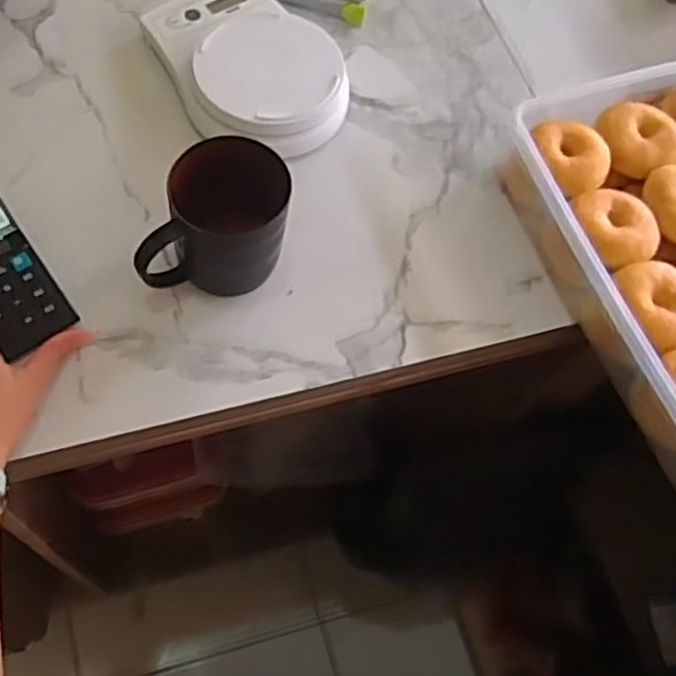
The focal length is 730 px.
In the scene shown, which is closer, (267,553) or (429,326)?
(429,326)

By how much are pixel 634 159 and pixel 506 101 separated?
13.1 centimetres

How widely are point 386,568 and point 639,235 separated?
59.2 centimetres

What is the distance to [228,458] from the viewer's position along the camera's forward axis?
35.34 inches

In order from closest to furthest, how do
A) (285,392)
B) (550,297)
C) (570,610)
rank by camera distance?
(285,392) < (550,297) < (570,610)

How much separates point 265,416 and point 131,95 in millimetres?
306

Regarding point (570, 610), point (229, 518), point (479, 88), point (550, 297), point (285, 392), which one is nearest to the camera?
point (285, 392)

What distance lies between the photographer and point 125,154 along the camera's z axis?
597mm

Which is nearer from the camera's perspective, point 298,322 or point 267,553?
point 298,322

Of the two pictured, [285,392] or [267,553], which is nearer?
[285,392]

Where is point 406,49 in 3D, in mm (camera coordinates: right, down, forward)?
(61, -266, 683)

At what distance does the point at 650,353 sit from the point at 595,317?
62 millimetres

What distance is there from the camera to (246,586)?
3.988 feet

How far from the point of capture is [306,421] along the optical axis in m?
0.920

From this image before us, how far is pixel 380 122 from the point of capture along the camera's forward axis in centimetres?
64.7

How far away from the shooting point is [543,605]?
1.077 meters

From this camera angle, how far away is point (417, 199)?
617mm

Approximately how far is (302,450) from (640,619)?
1.398 feet

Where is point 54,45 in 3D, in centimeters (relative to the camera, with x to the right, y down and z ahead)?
(-25.5, -26.4, 63.3)

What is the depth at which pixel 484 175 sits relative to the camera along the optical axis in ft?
2.087

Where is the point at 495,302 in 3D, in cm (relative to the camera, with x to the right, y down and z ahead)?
(12.1, -2.8, 59.1)

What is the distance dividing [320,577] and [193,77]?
0.874 metres

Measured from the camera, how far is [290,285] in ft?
1.863
